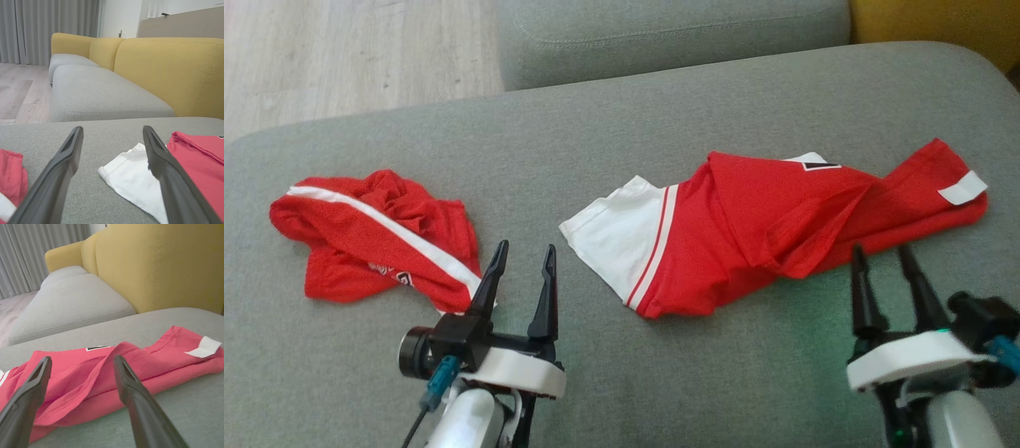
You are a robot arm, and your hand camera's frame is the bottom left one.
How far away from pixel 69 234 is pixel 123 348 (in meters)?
3.619

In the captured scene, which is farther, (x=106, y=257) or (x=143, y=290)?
(x=106, y=257)

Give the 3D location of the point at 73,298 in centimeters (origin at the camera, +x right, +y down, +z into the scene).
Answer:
(-18.9, -18.2, 74.1)

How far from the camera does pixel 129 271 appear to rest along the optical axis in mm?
704

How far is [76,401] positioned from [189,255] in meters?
0.563

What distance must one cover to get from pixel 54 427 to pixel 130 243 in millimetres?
676

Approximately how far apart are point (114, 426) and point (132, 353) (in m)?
0.096

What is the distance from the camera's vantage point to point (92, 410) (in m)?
0.178

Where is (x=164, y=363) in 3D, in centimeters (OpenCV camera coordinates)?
(7.2, 3.8, 23.0)

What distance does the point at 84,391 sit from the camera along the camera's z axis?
0.575 feet

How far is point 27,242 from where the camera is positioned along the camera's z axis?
2.902 metres

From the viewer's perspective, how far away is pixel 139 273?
0.618 meters

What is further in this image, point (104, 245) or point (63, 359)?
point (104, 245)

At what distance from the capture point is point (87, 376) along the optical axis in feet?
0.651

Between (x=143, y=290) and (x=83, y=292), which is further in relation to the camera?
(x=83, y=292)

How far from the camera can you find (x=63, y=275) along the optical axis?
166.7cm

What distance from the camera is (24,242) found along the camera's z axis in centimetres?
288.4

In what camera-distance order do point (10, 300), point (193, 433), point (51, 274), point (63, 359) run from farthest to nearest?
point (10, 300) > point (51, 274) > point (63, 359) > point (193, 433)

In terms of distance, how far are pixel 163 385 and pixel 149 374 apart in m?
0.022

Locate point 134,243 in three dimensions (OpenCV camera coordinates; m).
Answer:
(0.079, -0.340, 0.614)

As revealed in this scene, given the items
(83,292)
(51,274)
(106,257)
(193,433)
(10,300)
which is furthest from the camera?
(10,300)

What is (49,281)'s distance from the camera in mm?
1587

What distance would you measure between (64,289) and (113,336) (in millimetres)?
733
